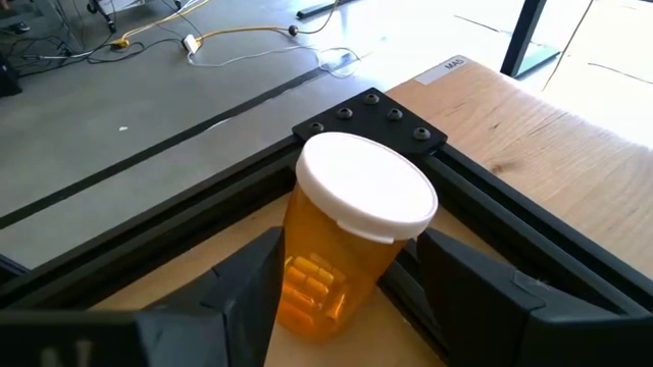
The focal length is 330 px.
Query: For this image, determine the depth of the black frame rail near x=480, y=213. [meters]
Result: 0.152 meters.
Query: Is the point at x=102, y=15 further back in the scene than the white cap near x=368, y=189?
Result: Yep.
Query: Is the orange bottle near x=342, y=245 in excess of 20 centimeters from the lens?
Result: Nope.
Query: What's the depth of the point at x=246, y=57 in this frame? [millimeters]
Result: 1842 millimeters.
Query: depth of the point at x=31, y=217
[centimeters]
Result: 118.0 centimeters.
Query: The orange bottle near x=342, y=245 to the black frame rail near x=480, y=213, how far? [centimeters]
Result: 8.4 centimeters.
